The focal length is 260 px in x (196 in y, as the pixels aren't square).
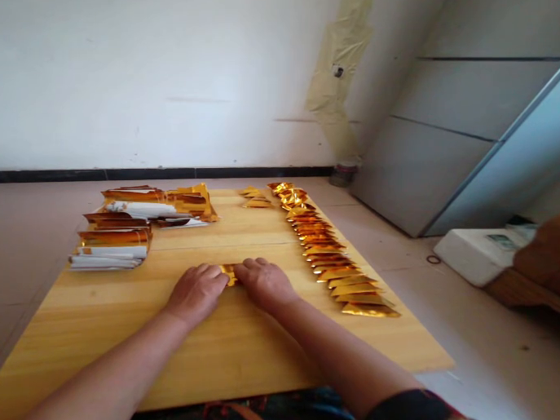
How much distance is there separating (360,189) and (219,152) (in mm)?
1027

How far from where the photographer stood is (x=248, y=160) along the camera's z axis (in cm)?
182.2

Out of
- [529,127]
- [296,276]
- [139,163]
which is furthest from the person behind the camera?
[139,163]

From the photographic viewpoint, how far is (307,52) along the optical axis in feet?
4.585

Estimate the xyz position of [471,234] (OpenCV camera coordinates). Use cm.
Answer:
(86.4, 13.2, 141.1)

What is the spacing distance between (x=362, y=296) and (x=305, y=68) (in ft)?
5.401

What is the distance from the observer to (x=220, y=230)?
61.1 centimetres

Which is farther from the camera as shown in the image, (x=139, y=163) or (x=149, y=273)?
(x=139, y=163)

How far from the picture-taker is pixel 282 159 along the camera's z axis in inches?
75.35

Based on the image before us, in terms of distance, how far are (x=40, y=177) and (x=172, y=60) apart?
4.402 feet

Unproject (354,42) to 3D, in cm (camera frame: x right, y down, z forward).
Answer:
(42.5, -125.7, 138.5)

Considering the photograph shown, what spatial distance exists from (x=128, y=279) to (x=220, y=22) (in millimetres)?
1699

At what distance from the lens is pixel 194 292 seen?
39.7cm

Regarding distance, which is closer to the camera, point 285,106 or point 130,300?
point 130,300

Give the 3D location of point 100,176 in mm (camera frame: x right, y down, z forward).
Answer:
(-1253, -301, 1581)

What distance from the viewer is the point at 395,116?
1.499 meters

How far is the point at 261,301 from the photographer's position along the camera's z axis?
16.44 inches

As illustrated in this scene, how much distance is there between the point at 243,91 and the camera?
148.2 cm

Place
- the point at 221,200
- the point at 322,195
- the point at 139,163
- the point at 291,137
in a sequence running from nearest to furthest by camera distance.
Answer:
1. the point at 221,200
2. the point at 139,163
3. the point at 291,137
4. the point at 322,195

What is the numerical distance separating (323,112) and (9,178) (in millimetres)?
2226

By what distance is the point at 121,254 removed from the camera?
16.93 inches

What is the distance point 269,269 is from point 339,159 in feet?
5.697
